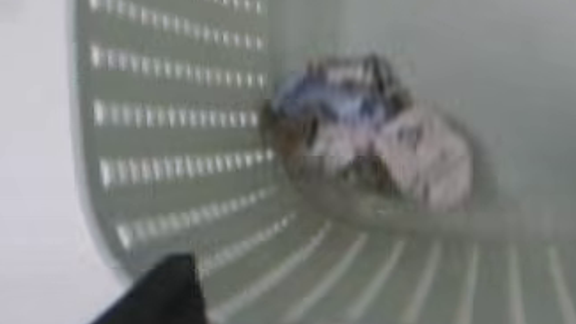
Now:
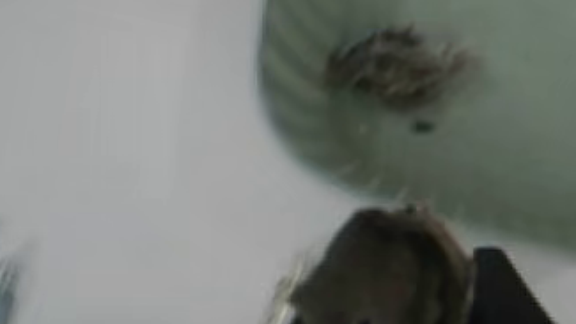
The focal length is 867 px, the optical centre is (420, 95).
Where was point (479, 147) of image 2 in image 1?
[484, 172]
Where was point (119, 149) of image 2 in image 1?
[41, 274]
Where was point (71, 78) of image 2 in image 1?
out of view
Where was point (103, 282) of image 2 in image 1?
out of view
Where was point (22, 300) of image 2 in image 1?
out of view
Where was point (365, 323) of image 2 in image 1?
on the gripper
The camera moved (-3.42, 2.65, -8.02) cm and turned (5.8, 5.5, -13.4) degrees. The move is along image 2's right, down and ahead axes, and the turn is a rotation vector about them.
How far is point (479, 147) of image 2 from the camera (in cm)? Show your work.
Match in image 1: (484, 172)
Lens distortion: small
Without the rotation = (484, 172) rotated by (-5.8, -5.5, 13.4) degrees = (372, 264)
Shift in y = 264 - 147 = 117 px
Pixels from centre = 264 - 95 = 169 px
Depth = (focal length × move down - pixels from centre × move ahead) / shift = (867 × 2.65 - 169 × (-8.02)) / 117 = (2297.55 - (-1355.38)) / 117 = 3652.93 / 117 = 31.2 cm
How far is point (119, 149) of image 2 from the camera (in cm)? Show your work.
Match in image 1: (41, 274)
Lens distortion: small
Without the rotation = (41, 274) rotated by (-5.8, -5.5, 13.4) degrees = (-117, 268)
Shift in x = -117 - 119 = -236 px
Pixels from centre = -117 - 420 = -537 px
Depth = (focal length × move right - pixels from centre × move ahead) / shift = (867 × (-3.42) - (-537) × (-8.02)) / (-236) = (-2965.14 - 4306.74) / (-236) = -7271.88 / (-236) = 30.8 cm
